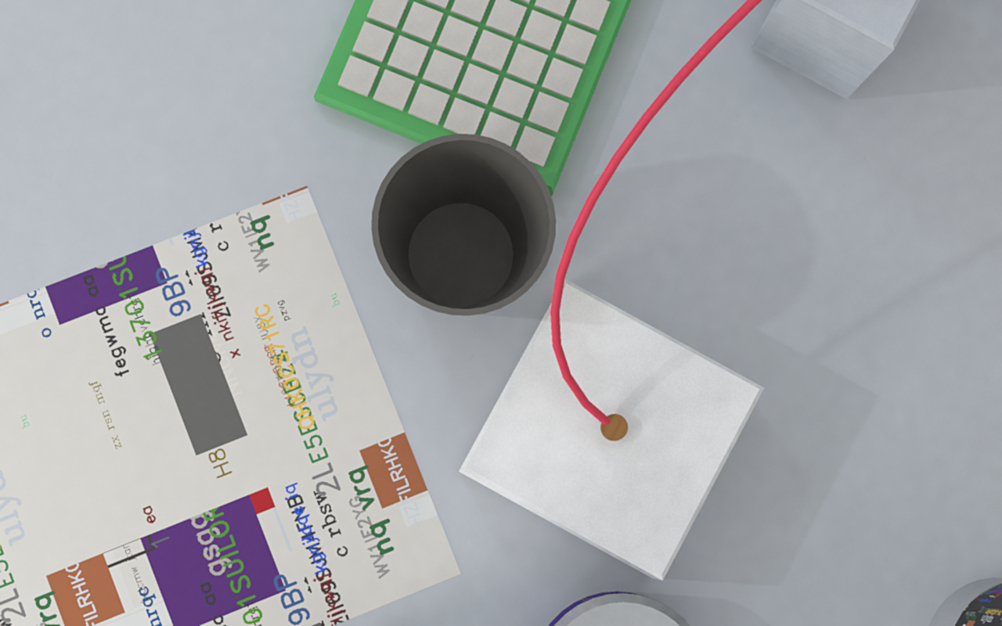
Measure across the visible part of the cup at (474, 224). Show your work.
Real span ≈ 8.3 cm
Endpoints: (371, 224), (555, 224)
Apparent span = 555 - 371 = 184 px
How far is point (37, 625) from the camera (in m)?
0.84
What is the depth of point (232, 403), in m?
0.86
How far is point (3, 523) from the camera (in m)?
0.84
